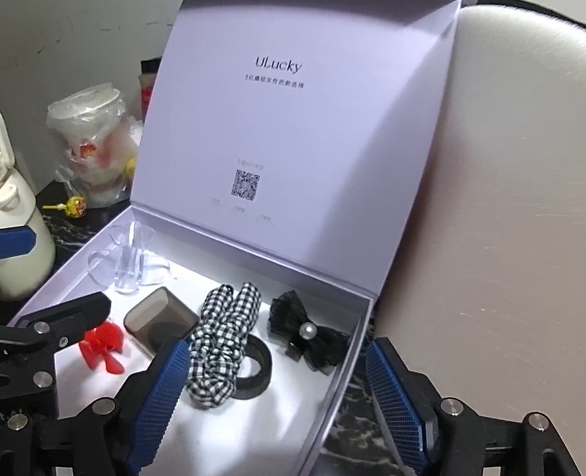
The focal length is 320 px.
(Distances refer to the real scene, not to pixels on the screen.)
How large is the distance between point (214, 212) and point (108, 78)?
1.416 ft

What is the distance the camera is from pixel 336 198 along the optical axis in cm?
20.7

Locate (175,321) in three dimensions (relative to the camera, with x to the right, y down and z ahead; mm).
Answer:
(-81, 58, 207)

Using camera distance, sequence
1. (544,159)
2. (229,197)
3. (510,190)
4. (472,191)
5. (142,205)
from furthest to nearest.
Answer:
(142,205)
(229,197)
(472,191)
(510,190)
(544,159)

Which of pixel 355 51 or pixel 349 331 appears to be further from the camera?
pixel 349 331

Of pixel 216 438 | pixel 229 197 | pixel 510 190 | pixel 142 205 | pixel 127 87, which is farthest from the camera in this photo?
pixel 127 87

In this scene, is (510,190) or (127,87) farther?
(127,87)

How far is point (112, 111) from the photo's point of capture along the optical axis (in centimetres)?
29.0

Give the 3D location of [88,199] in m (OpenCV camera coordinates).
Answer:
(-0.252, -0.052, 0.339)

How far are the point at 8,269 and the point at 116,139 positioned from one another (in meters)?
0.185

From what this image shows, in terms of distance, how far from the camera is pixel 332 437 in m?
0.192

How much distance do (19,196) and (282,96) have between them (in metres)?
0.233

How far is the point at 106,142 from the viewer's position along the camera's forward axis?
11.99 inches

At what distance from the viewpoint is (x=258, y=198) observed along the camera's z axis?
0.224 metres

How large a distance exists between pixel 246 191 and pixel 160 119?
0.336 feet

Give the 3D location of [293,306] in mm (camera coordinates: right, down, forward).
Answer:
(0, 47, 219)

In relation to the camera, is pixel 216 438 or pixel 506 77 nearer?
pixel 506 77

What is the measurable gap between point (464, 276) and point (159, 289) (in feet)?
0.659

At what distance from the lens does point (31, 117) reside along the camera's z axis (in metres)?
0.545

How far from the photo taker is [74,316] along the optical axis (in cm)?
11.5

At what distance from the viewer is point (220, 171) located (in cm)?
23.0

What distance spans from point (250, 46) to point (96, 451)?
0.247m

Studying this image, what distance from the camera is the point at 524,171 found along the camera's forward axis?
9.9 centimetres
